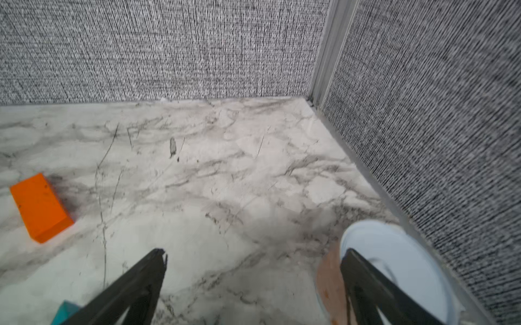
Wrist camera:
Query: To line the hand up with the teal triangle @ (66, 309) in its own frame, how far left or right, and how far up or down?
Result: left 13.6 centimeters and down 6.3 centimeters
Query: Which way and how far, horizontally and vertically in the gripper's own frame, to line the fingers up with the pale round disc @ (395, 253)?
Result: right 11.1 centimeters and down 4.0 centimeters
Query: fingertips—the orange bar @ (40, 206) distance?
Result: 25.4 centimeters
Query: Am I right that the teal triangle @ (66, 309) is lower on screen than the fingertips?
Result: yes
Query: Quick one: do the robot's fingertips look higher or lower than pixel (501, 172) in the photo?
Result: lower
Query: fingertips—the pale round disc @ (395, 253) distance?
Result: 12.3 centimeters
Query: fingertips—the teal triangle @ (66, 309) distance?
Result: 15.0 centimeters
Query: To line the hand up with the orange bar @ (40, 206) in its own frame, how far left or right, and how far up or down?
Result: left 23.3 centimeters and down 4.5 centimeters
